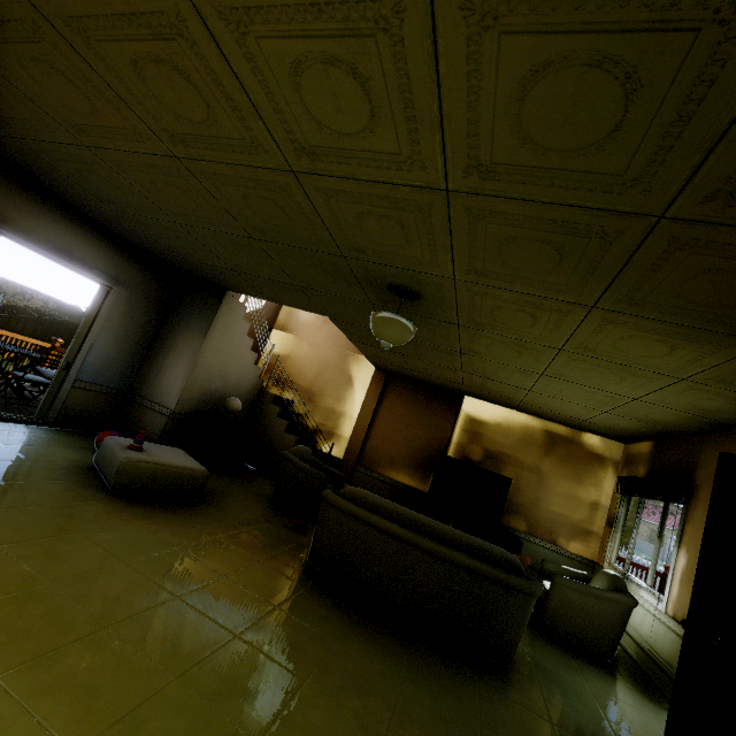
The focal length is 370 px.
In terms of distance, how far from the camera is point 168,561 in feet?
9.22

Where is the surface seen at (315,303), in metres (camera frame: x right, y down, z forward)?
(-0.71, -0.88, 4.96)

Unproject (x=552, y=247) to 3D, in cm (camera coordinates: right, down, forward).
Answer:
(108, -70, 215)

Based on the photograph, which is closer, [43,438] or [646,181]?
[646,181]

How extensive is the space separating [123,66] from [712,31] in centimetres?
254

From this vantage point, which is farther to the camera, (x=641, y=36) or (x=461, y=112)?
(x=461, y=112)

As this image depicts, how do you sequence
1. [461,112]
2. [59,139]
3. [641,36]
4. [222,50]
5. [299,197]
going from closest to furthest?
[641,36] → [461,112] → [222,50] → [299,197] → [59,139]

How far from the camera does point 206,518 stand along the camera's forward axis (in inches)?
154

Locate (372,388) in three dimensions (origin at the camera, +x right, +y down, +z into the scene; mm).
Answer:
(88, 442, 8078)

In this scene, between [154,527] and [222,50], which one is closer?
[222,50]

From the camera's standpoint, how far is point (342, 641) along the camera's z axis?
103 inches

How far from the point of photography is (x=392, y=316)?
3.29 metres

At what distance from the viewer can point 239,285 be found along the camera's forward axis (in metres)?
5.50

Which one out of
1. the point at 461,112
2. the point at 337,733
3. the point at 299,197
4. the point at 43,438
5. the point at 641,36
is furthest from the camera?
the point at 43,438

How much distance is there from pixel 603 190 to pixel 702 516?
4161 millimetres

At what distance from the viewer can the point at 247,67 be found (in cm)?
169

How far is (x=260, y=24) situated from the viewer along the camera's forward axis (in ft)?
4.83

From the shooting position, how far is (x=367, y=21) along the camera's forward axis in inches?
51.9

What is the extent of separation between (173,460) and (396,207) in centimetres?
364

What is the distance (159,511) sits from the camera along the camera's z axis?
3.66 m

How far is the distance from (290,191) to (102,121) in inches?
54.2

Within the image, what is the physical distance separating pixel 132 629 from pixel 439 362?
15.3 feet

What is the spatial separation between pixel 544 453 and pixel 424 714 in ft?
18.4
